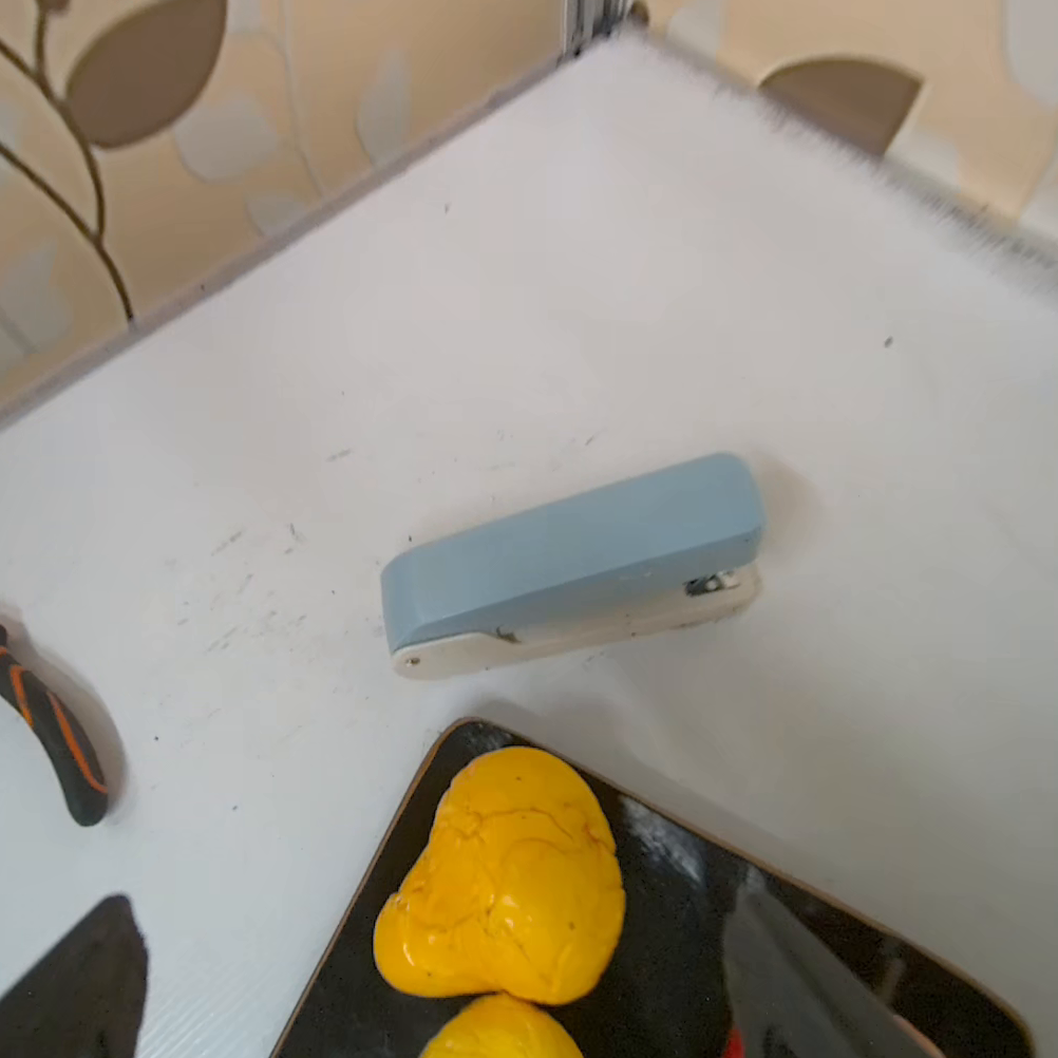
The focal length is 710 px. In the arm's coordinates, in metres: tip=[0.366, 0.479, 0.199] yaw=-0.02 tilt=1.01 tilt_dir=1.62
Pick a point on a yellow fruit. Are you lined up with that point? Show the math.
Yellow fruit: pixel (499, 914)
Spot straight below the gripper: (474, 961)
Offset right in the picture ≈ 0.009 m
Offset up in the picture ≈ 0.011 m
Picture right, in the arm's axes = (cos(yaw), sin(yaw)) = (cos(-0.02), sin(-0.02)) = (1.000, -0.020)
Picture up, in the arm's axes = (-sin(yaw), cos(yaw)) = (0.020, 1.000)
Move = offset right * picture right + offset up * picture up = 0.009 * (1.000, -0.020) + 0.011 * (0.020, 1.000) = (0.009, 0.011) m
Target = tip + move = (0.366, 0.479) + (0.009, 0.011) = (0.375, 0.490) m
Distance to move = sqrt(0.009^2 + 0.011^2) = 0.014 m
Lined up (within 0.02 m)? 0.014 < 0.02, so yes
